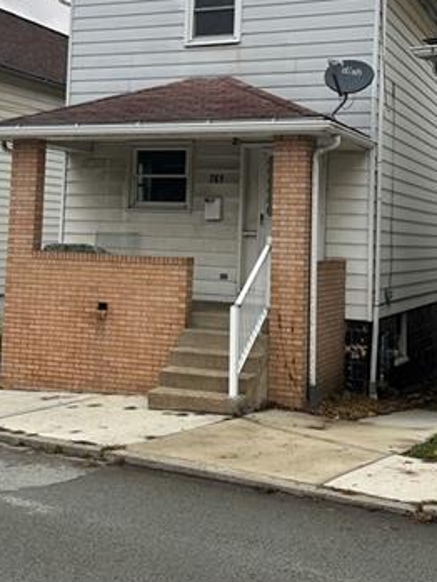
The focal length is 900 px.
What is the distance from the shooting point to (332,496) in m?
7.21

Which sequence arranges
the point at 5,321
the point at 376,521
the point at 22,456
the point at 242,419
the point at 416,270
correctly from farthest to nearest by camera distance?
1. the point at 416,270
2. the point at 5,321
3. the point at 242,419
4. the point at 22,456
5. the point at 376,521

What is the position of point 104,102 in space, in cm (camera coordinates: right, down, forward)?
(-170, -279, 1317)

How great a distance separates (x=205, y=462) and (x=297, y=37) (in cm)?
730

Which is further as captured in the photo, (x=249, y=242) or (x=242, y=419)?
(x=249, y=242)

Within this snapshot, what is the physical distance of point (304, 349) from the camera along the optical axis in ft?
36.9

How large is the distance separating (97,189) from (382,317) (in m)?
4.86

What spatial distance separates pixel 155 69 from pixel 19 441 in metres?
7.07

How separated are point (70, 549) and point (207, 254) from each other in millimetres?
8068

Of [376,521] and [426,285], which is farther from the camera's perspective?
[426,285]

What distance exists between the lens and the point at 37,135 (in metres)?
12.3

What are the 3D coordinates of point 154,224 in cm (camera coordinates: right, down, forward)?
(-99, -104, 1394)

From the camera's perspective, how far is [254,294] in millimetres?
11171

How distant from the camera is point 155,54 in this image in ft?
46.1

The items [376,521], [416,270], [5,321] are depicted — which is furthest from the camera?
[416,270]

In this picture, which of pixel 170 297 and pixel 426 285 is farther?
pixel 426 285

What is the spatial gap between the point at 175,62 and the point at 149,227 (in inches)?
104

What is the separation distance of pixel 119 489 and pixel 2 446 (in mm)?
2143

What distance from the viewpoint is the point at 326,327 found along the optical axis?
39.1ft

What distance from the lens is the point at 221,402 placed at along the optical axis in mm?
10421

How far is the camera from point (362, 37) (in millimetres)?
12598

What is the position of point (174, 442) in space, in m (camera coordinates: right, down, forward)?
(-0.42, 1.42, 8.85)

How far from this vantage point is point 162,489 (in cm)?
747
